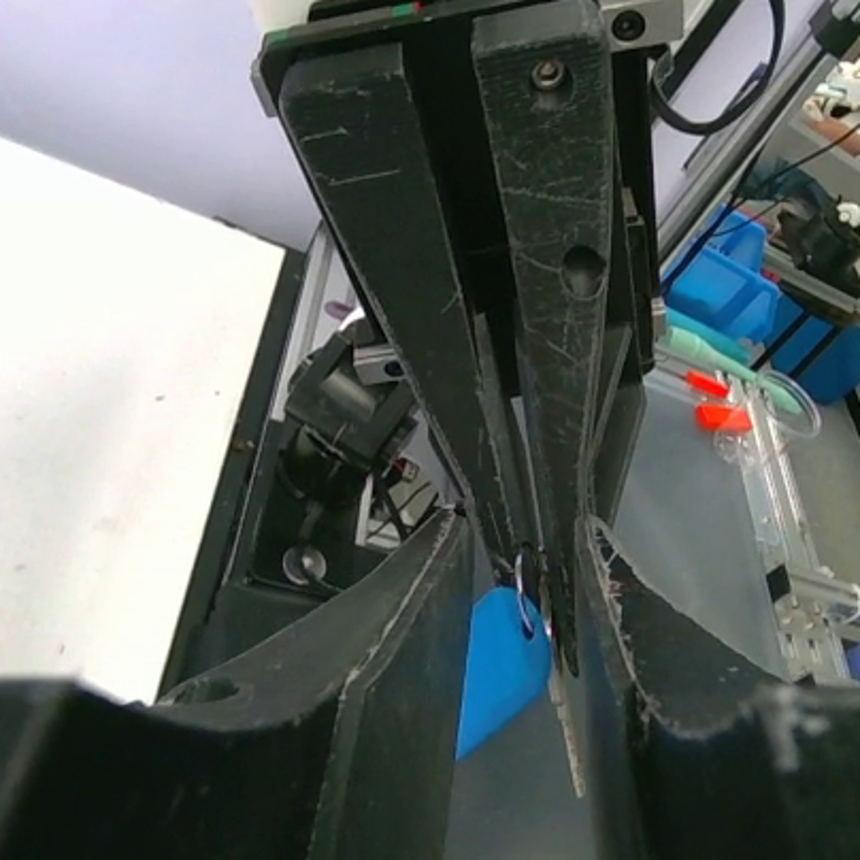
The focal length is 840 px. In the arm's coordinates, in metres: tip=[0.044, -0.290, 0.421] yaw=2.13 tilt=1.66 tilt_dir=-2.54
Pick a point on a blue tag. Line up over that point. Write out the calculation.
Blue tag: pixel (511, 648)
Spot straight below the gripper: (491, 560)
Error right in the picture: about 0.008 m
Error up in the picture: about -0.013 m
Picture right, in the arm's axes = (cos(yaw), sin(yaw)) = (cos(2.13), sin(2.13)) = (-0.531, 0.848)
Picture up, in the arm's axes = (-sin(yaw), cos(yaw)) = (-0.848, -0.531)
Move = error right * picture right + error up * picture up = 0.008 * (-0.531, 0.848) + (-0.013) * (-0.848, -0.531) = (0.007, 0.014) m
Target = tip + move = (0.044, -0.290) + (0.007, 0.014) = (0.051, -0.276) m
Length of the move = sqrt(0.007^2 + 0.014^2) = 0.016 m
Lined up already (within 0.02 m)? 0.016 < 0.02, so yes
